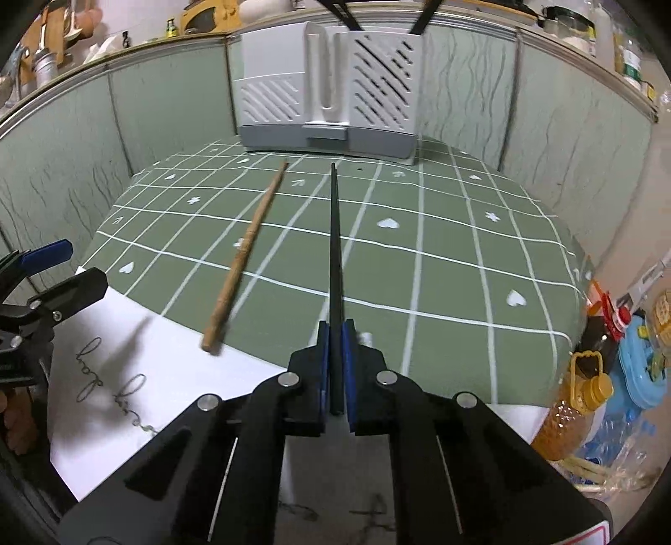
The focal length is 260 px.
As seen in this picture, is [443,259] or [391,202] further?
[391,202]

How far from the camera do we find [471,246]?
175mm

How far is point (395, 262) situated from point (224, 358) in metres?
0.12

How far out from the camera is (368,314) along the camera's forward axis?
0.14m

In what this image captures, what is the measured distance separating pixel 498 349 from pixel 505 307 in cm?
3.3

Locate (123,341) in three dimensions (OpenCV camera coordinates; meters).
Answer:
(-0.131, 0.046, 0.117)

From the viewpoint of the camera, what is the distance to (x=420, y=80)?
21.0cm

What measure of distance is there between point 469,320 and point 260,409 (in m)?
0.12

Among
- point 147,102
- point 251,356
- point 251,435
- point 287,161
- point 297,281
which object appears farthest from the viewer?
point 147,102

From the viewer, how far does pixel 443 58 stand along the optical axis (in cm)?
40.7

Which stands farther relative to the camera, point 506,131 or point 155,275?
point 506,131

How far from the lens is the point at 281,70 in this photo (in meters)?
0.25

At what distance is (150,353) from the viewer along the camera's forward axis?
0.11m

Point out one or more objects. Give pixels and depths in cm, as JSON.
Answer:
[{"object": "black chopstick", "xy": [335, 251], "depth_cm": 17.0}, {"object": "green checked tablecloth", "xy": [453, 251], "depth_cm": 17.1}, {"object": "wooden chopstick", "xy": [242, 255], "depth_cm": 16.6}]

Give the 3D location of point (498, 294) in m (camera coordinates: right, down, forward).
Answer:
(0.107, 0.018, 0.142)

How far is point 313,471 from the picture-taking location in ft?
0.26

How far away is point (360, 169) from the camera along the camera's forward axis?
0.876 feet

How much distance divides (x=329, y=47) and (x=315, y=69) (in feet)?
0.11
